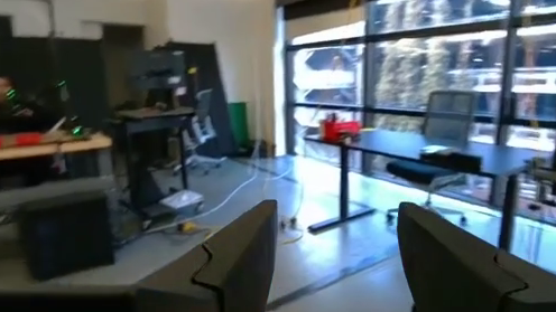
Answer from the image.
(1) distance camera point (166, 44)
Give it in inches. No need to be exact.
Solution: About 191 inches from the camera.
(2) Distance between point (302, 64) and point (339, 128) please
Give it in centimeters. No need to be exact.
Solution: Around 270 centimeters, point to point.
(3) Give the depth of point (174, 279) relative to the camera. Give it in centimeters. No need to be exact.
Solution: Roughly 6 centimeters.
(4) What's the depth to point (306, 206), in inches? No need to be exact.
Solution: Depth: 141 inches.
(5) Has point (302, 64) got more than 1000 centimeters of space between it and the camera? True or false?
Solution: false
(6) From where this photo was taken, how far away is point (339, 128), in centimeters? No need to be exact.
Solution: 271 centimeters, roughly.
